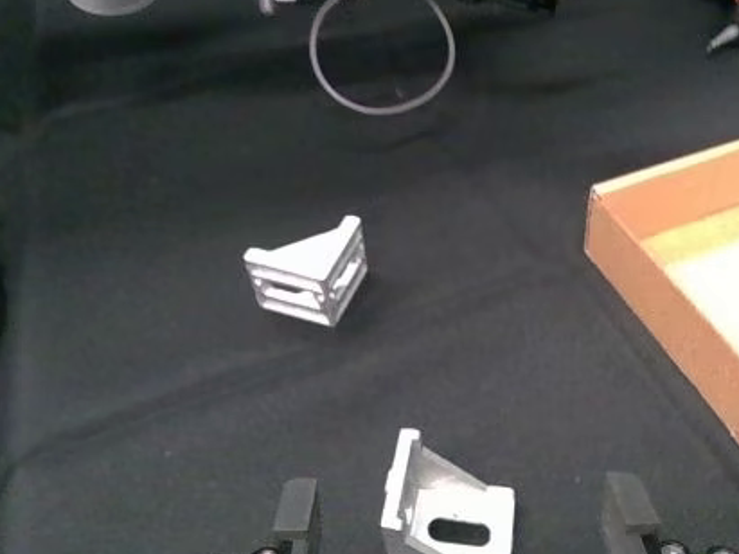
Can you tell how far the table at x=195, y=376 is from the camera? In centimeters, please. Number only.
31.6

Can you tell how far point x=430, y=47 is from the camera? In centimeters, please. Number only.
49.2

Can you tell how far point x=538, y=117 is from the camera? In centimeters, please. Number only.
42.6

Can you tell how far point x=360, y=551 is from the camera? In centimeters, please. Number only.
25.4

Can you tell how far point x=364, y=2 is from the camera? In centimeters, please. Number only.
54.8

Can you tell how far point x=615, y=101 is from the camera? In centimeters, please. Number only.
43.1

